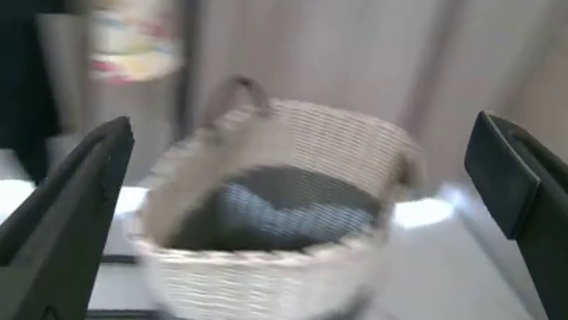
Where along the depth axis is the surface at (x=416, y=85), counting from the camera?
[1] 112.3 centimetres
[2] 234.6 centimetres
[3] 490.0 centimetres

1

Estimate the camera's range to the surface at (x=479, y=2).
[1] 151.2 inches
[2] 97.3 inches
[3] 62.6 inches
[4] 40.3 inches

4

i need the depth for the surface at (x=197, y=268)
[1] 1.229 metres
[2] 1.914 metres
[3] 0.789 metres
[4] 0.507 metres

4

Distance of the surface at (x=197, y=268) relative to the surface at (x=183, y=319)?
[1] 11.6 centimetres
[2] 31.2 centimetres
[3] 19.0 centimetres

1

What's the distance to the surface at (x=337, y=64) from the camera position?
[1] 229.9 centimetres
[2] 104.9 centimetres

2

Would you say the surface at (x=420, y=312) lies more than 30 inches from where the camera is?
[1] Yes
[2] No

1

